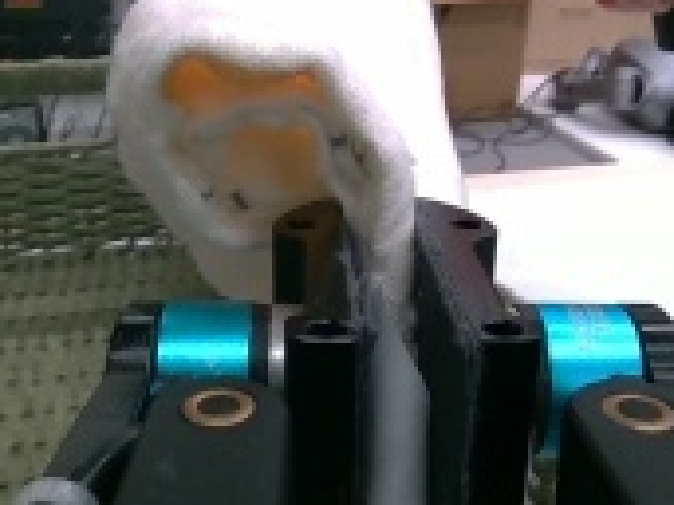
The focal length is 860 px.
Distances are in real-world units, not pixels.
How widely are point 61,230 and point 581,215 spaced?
0.360m

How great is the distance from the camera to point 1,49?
2.645 meters

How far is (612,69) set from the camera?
2641 mm

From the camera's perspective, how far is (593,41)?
3.111 meters

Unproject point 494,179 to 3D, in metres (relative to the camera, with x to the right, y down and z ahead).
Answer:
(0.124, -0.059, 0.686)

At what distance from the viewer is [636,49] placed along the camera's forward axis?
8.800ft

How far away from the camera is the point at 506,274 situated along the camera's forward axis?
53.3cm

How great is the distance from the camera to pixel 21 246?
47.6 cm

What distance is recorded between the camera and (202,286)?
0.463 m

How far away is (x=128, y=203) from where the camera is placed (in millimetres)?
486

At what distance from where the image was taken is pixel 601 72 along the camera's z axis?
2681 millimetres

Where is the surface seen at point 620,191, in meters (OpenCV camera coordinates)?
(0.216, -0.047, 0.666)

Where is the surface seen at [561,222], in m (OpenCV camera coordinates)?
(0.156, -0.021, 0.608)
